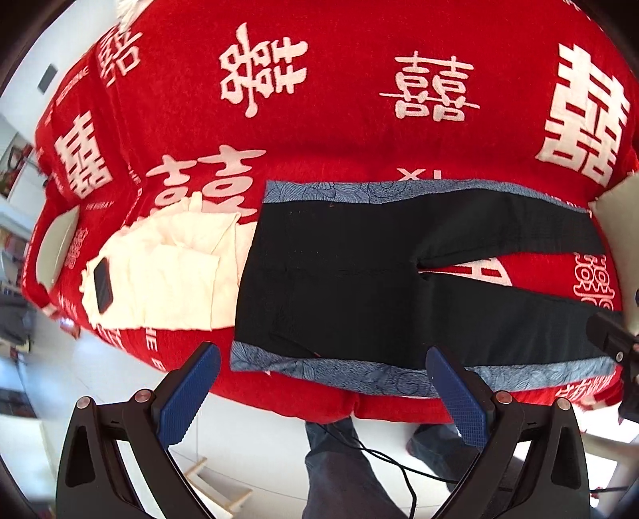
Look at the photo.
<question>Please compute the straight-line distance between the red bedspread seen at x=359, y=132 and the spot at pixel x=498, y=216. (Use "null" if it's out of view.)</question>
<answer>about 32.5 cm</answer>
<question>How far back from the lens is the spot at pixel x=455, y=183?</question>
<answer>about 42.3 cm</answer>
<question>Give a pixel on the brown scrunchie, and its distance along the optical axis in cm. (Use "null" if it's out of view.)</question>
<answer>null</answer>
